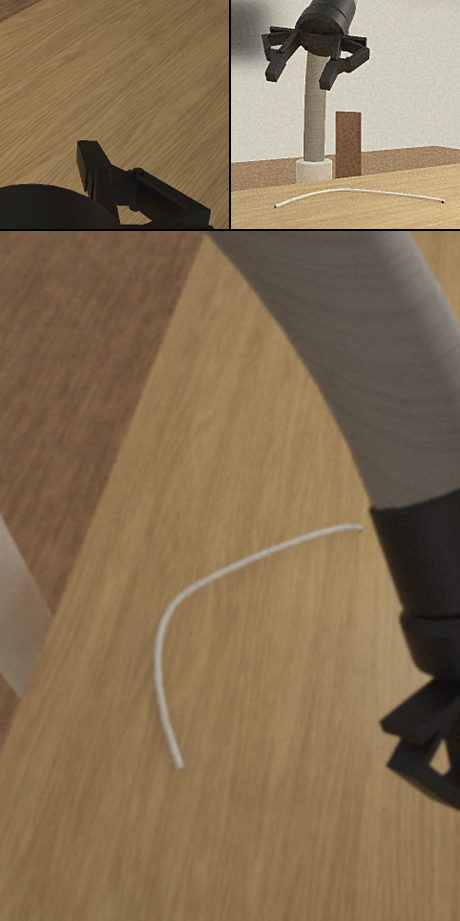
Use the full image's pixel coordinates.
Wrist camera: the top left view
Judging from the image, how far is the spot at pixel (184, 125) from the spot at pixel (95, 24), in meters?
0.19 meters

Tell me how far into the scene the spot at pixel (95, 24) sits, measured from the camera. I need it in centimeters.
47 centimeters

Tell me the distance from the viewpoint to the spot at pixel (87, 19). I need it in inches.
18 inches

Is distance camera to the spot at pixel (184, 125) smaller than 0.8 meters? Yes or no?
Yes

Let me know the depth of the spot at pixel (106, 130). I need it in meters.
0.40 meters

